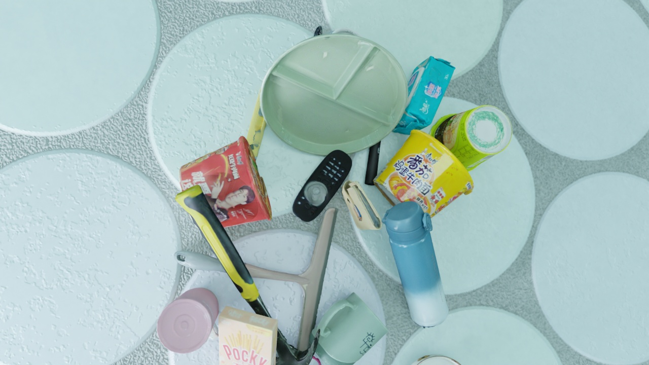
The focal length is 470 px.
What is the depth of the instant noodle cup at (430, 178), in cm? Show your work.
Edge pixels: (404, 142), (470, 192)
Real size parallel to the image plane ~ 13.7 cm
Apparent size = sqrt((470 - 404)**2 + (192 - 142)**2) = 83 px
Distance = focal length * real size / apparent size = 470 * 13.7 / 83 = 77.6 cm
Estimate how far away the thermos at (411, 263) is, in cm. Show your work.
Edge pixels: (401, 202), (437, 325)
Real size parallel to the image plane ~ 19.9 cm
Apparent size = sqrt((437 - 401)**2 + (325 - 202)**2) = 128 px
Distance = focal length * real size / apparent size = 470 * 19.9 / 128 = 73.1 cm
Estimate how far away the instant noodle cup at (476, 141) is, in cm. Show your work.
Edge pixels: (447, 114), (491, 157)
Real size parallel to the image plane ~ 10.4 cm
Apparent size = sqrt((491 - 447)**2 + (157 - 114)**2) = 62 px
Distance = focal length * real size / apparent size = 470 * 10.4 / 62 = 78.8 cm
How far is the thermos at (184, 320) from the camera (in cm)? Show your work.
Edge pixels: (188, 289), (188, 352)
Real size parallel to the image plane ~ 8.9 cm
Apparent size = 352 - 289 = 63 px
Distance = focal length * real size / apparent size = 470 * 8.9 / 63 = 66.4 cm
